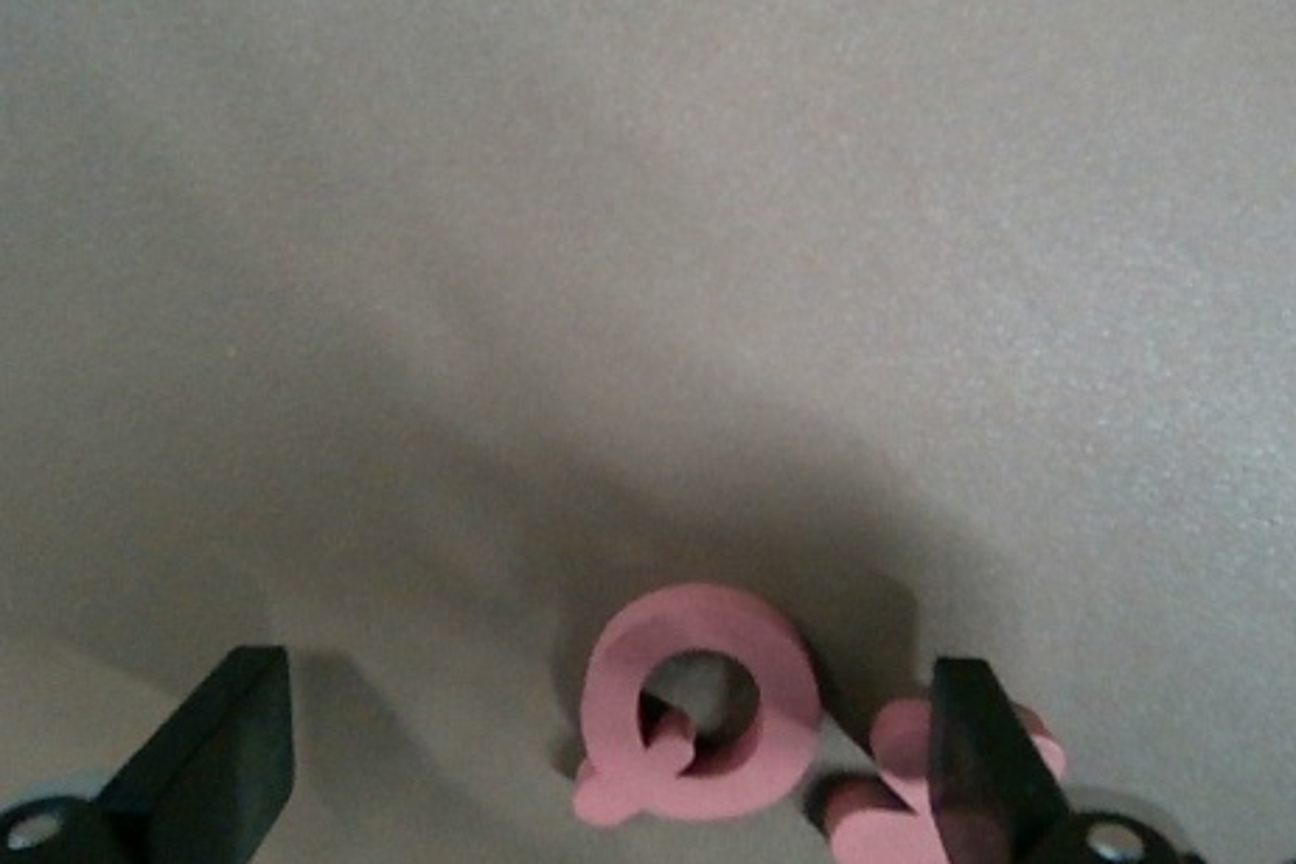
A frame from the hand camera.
The pink Q-shaped letter located at column 638, row 770 has a width of 0.032m.
